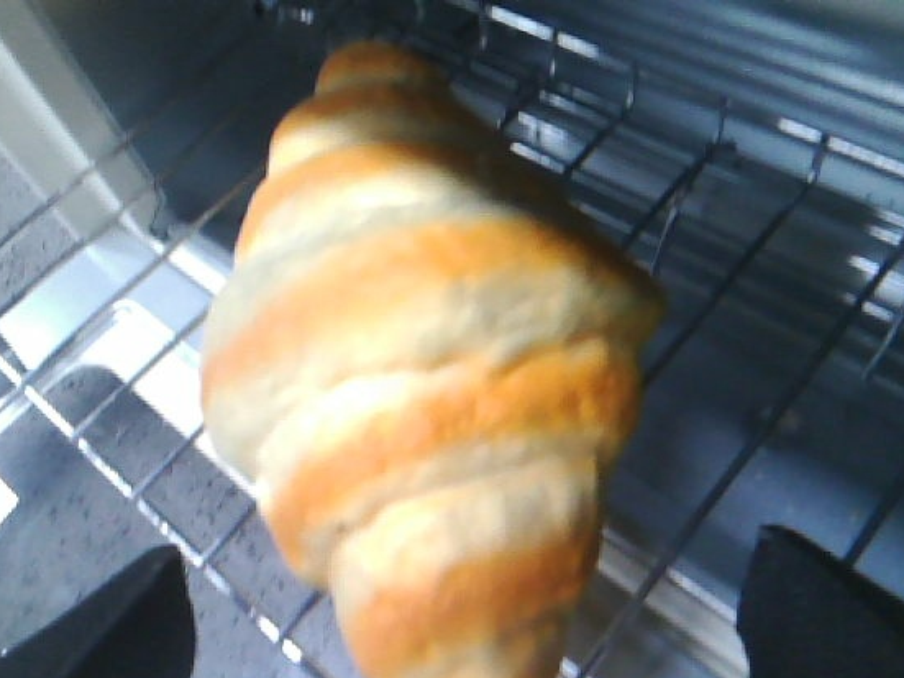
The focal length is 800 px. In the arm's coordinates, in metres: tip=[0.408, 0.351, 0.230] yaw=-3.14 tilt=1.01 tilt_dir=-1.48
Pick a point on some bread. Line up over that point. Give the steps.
Bread: pixel (427, 332)
Where the gripper would land: (477, 595)
Offset right in the image ~ -0.004 m
Offset up in the image ~ 0.036 m
Image right, in the arm's axes = (cos(yaw), sin(yaw)) = (cos(-3.14), sin(-3.14)) = (-1.000, -0.002)
Image up, in the arm's axes = (-sin(yaw), cos(yaw)) = (0.002, -1.000)
Move = offset right * image right + offset up * image up = -0.004 * (-1.000, -0.002) + 0.036 * (0.002, -1.000) = (0.004, -0.036) m
Target = tip + move = (0.408, 0.351) + (0.004, -0.036) = (0.412, 0.315) m
Length of the move = sqrt(0.004**2 + (-0.036)**2) = 0.036 m
Lined up to begin with (within 0.02 m)? 0.036 >= 0.02, so no
